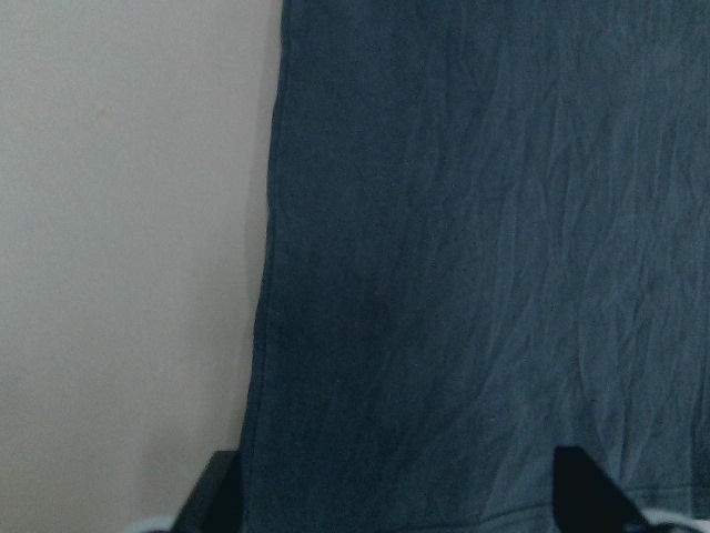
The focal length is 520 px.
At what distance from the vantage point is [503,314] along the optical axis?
280mm

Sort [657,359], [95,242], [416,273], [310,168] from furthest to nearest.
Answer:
[657,359] > [416,273] > [310,168] > [95,242]

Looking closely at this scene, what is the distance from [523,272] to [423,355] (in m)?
0.081

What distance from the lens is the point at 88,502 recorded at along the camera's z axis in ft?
0.610

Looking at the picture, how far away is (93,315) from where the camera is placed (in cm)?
18.8

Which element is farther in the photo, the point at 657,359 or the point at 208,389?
the point at 657,359

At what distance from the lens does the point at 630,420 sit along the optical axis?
32.1 cm

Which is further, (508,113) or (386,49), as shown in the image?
(508,113)

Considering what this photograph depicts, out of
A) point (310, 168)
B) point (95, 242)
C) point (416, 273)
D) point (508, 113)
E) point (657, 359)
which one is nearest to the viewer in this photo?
point (95, 242)

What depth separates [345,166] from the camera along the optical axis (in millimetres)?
244

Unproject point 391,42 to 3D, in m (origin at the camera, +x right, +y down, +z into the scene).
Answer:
(0.017, -0.111, 0.253)

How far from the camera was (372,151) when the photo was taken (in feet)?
0.816

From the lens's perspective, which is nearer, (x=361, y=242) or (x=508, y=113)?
(x=361, y=242)

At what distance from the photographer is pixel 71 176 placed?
0.619ft

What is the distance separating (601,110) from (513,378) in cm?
18.0

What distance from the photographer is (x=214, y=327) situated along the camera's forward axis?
20.8cm

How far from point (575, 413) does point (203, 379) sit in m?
0.213

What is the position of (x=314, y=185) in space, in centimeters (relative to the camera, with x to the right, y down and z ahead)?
(-1.9, -3.8, 23.7)

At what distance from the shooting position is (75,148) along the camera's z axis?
19.0 cm

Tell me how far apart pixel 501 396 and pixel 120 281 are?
19.5 cm

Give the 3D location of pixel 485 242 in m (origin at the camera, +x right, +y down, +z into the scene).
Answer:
(0.070, -0.014, 0.278)

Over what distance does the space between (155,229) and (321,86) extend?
0.330 ft

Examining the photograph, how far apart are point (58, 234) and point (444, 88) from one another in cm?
19.2
